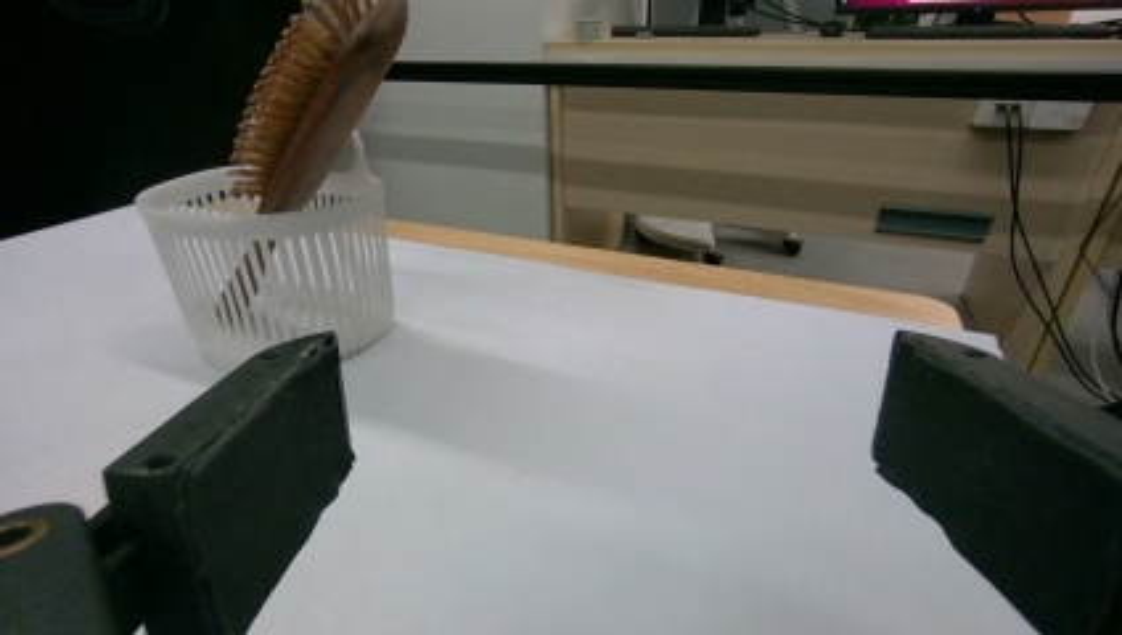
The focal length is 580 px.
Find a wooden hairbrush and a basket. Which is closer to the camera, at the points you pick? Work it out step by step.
Wooden hairbrush: at (329, 62), depth ≈ 24.3 cm
Basket: at (279, 276), depth ≈ 30.4 cm
Comparison: 24.3 < 30.4
Closer to the camera: wooden hairbrush
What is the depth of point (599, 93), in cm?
141.2
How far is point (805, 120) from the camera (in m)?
1.25
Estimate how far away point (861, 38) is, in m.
1.29
